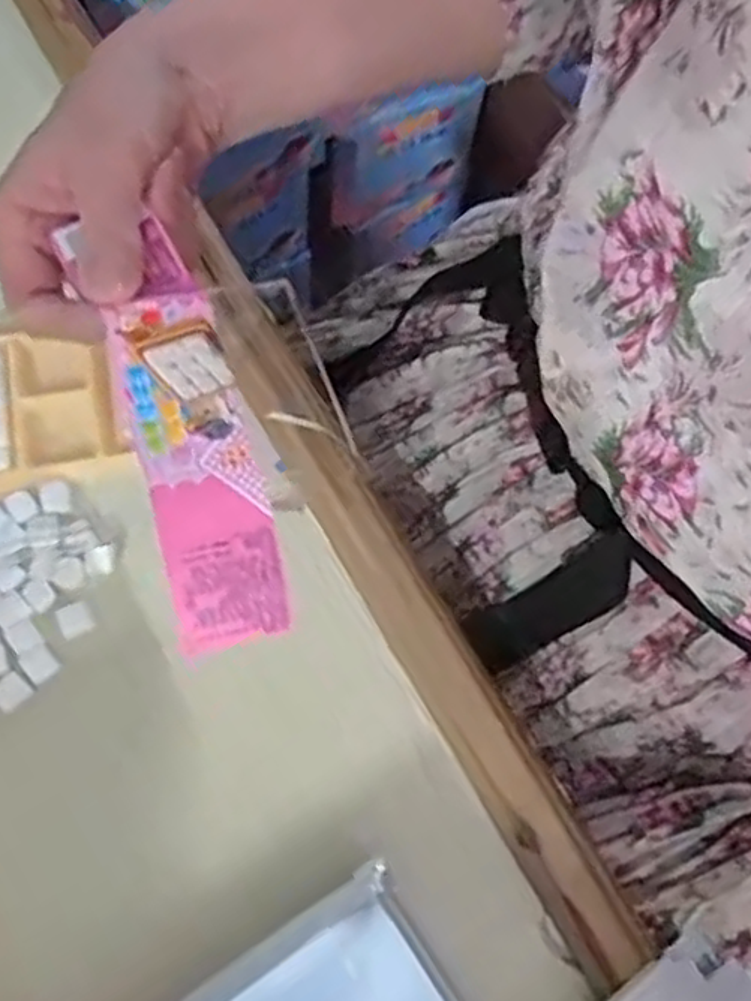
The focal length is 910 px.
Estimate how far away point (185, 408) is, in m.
0.282
